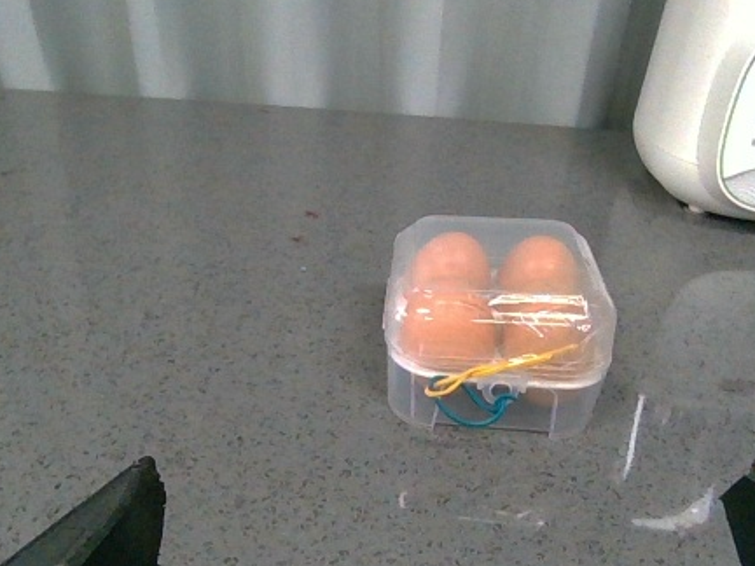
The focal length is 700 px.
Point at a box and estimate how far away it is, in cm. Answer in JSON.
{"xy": [500, 313], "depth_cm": 29.6}
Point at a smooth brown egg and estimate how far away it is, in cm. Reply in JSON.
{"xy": [450, 261], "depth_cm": 33.1}
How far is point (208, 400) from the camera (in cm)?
32.4
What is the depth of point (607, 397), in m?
0.342
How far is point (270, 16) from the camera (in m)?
0.714
